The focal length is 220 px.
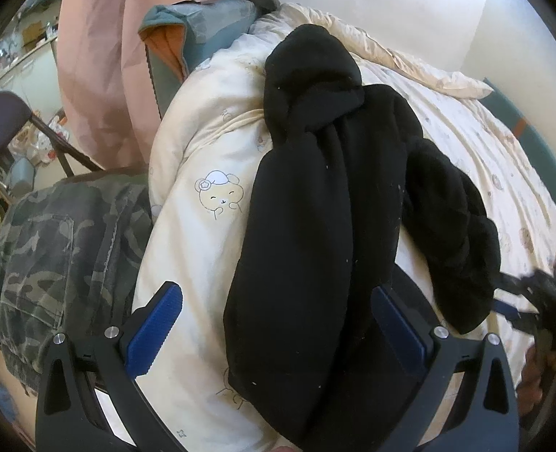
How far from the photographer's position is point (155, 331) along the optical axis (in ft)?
0.27

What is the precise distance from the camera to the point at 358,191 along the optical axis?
0.665ft

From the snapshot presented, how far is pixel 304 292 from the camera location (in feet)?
0.51

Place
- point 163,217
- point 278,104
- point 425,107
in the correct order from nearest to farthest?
1. point 163,217
2. point 278,104
3. point 425,107

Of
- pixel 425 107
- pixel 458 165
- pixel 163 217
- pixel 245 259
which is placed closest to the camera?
pixel 245 259

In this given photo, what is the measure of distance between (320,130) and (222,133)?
0.396 feet

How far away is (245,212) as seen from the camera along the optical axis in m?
0.22

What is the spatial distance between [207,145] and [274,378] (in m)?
0.25

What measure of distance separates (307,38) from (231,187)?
0.836 ft

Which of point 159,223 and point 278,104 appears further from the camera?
point 278,104

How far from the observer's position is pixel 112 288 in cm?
16.9

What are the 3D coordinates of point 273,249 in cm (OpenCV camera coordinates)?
(-0.3, 1.8, 17.1)

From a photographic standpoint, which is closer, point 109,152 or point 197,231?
point 197,231

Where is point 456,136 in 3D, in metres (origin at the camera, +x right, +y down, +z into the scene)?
(0.466, -0.229, 0.403)

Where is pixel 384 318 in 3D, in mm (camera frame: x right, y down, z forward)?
(47, 41, 84)

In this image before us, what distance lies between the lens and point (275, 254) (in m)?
0.17

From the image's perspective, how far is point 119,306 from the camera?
164 millimetres

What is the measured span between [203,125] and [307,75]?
152mm

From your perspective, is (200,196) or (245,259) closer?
(245,259)

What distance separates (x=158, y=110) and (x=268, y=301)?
334mm

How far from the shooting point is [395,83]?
52.2 cm

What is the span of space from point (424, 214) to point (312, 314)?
0.578 feet

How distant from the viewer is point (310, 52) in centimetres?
24.1
